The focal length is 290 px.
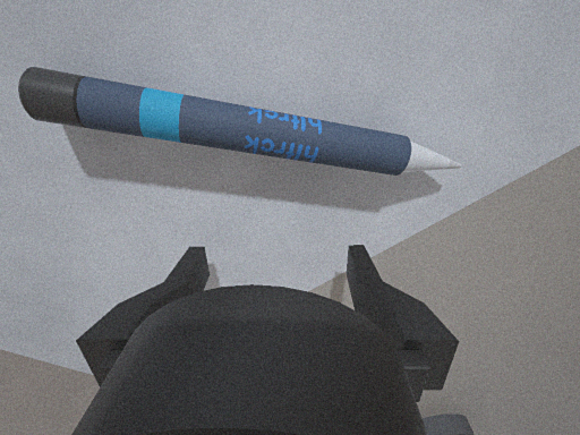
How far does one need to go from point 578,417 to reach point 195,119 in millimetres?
663

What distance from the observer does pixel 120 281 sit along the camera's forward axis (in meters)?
0.156

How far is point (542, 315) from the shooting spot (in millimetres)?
224

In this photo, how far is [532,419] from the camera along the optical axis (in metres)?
0.423

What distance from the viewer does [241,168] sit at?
0.119m

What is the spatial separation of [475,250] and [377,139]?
0.355ft

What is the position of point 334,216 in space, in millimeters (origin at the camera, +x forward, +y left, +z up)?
(141, -21, 0)

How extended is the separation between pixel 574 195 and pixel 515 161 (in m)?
0.047

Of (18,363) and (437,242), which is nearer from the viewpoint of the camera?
(437,242)

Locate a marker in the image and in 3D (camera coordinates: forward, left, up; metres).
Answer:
(216, 124), at (0.092, 0.023, 0.029)

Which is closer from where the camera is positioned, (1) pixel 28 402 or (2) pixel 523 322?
(2) pixel 523 322

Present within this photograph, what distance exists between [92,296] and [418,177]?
0.589 ft

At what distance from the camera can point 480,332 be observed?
0.233 metres

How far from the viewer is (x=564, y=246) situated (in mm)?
172

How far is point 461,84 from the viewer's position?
0.106 m

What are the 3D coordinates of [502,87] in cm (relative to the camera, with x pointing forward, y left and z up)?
(10.8, -7.8, 4.7)

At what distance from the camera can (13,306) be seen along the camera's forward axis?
0.530ft
